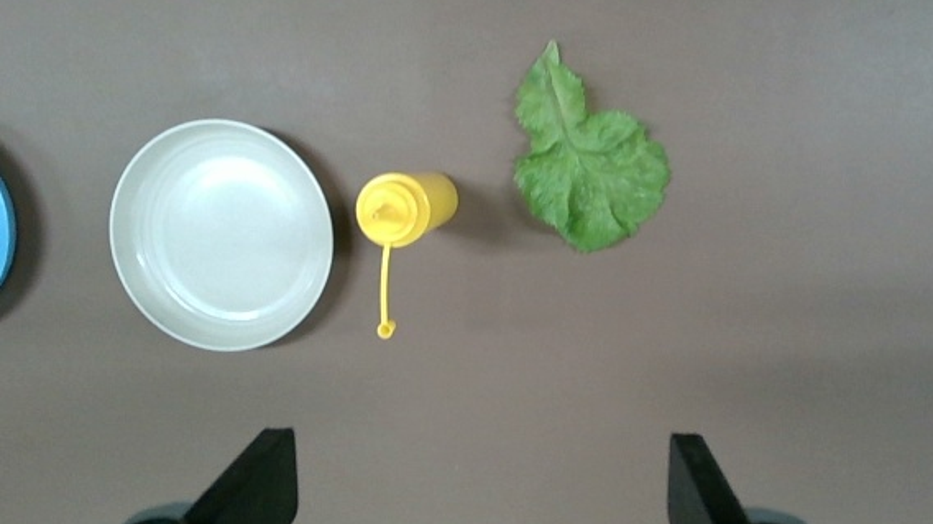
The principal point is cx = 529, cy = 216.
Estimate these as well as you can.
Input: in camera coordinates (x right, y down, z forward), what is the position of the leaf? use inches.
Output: [2.1, -1.3, 20.6]
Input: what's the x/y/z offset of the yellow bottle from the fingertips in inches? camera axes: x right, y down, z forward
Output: [-2.7, -2.6, 9.1]
